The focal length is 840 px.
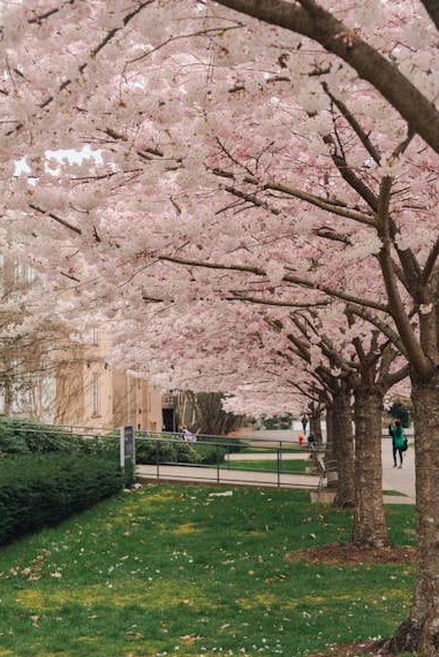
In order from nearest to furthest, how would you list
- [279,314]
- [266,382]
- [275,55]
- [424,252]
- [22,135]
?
[275,55] → [22,135] → [424,252] → [279,314] → [266,382]

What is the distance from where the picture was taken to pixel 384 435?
2472 inches

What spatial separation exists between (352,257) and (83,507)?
10.9 metres

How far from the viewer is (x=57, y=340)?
24.8 metres

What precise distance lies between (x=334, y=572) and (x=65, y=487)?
5899mm

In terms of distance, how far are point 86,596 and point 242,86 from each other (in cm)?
642

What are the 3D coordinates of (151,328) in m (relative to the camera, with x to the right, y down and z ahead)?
(-1.42, 0.00, 17.54)

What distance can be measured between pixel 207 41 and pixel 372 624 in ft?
19.4

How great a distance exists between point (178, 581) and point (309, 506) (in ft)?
23.8

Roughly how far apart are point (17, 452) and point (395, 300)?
15.9 metres

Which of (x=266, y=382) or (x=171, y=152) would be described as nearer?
(x=171, y=152)

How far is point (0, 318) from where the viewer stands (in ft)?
72.1

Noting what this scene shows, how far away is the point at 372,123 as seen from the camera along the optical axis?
25.6 ft

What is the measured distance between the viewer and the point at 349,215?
6.42m

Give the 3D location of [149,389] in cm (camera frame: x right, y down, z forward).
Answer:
(-422, 366, 5061)

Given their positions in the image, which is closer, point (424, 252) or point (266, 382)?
point (424, 252)

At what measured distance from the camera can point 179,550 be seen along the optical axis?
1307 cm

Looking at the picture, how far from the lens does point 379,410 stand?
13.1m

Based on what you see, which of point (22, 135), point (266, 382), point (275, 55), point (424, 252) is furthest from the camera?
point (266, 382)

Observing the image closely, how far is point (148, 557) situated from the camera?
492 inches

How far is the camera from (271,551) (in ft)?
42.4

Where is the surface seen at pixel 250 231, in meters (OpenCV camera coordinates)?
(0.35, -1.10, 9.47)

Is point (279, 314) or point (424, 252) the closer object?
point (424, 252)
